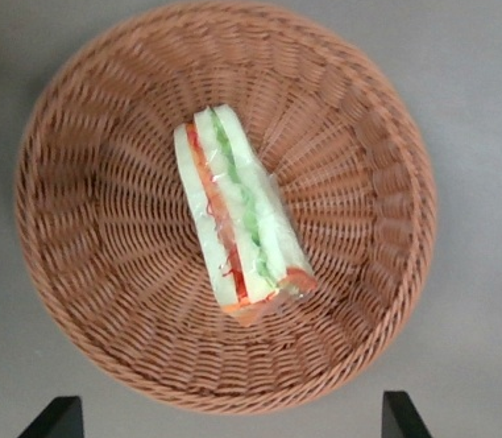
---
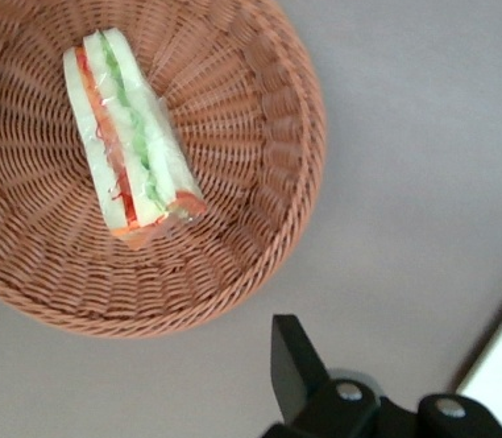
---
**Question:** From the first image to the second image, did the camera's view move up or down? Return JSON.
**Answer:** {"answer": "down"}

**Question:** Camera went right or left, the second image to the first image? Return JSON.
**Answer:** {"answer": "left"}

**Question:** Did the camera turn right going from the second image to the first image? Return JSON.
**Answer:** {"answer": "no"}

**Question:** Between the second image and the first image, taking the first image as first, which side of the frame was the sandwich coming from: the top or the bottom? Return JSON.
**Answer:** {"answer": "the bottom"}

